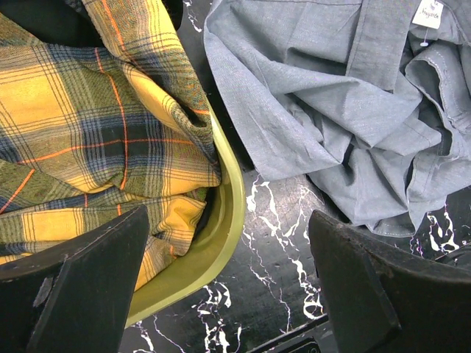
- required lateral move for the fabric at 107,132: Left.
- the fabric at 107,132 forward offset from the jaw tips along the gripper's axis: 0.116 metres.
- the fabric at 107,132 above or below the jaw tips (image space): Above.
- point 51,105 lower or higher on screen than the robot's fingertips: Higher.
